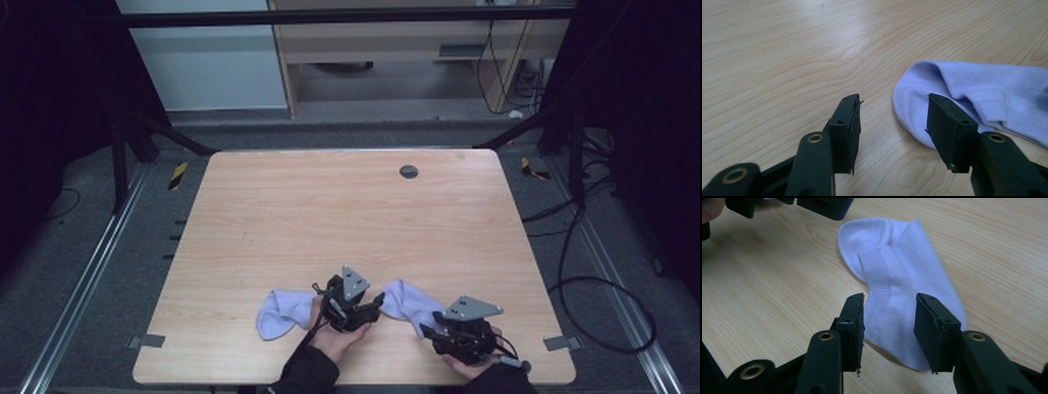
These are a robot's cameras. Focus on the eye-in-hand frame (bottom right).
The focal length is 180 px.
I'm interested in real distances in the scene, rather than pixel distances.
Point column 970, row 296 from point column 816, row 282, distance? They're about 12.7 centimetres apart.
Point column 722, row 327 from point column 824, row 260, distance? They're about 9.4 centimetres apart.
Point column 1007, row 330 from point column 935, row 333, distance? They're about 8.7 centimetres apart.
